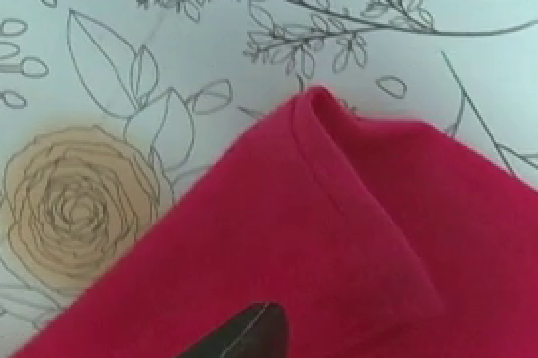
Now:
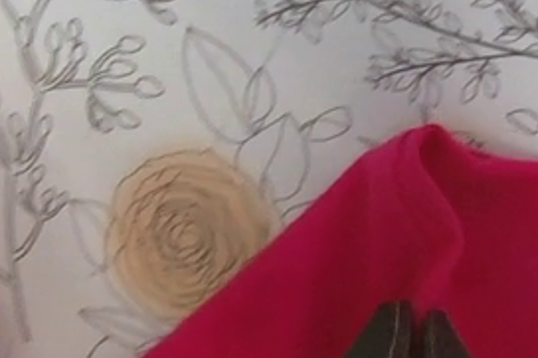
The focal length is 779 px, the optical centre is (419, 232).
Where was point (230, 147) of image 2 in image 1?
[118, 122]
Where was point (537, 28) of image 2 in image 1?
[397, 4]
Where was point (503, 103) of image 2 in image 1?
[371, 72]
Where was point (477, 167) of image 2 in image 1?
[351, 130]
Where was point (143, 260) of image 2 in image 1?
[36, 234]
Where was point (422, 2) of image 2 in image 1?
out of view
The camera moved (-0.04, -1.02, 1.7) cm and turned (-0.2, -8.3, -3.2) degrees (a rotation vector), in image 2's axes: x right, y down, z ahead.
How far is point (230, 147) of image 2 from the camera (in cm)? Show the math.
In image 1: (118, 122)
Lens distortion: small
Without the rotation = (118, 122) rotated by (0.2, 8.3, 3.2) degrees = (248, 111)
Parallax in y = 111 - 147 = -36 px
Pixels from centre = 111 - 232 = -121 px
Depth = (focal length * move down - pixels from centre * move ahead) / parallax = (779 * (-1.02) - (-121) * 1.7) / (-36) = (-794.58 - (-205.7)) / (-36) = -588.88 / (-36) = 16.4 cm
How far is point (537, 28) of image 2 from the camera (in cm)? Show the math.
In image 1: (397, 4)
Lens distortion: small
Without the rotation = (397, 4) rotated by (0.2, 8.3, 3.2) degrees = (523, 2)
Parallax in y = 2 - 28 = -26 px
Pixels from centre = 2 - 232 = -230 px
Depth = (focal length * move down - pixels from centre * move ahead) / parallax = (779 * (-1.02) - (-230) * 1.7) / (-26) = (-794.58 - (-391)) / (-26) = -403.58 / (-26) = 15.5 cm
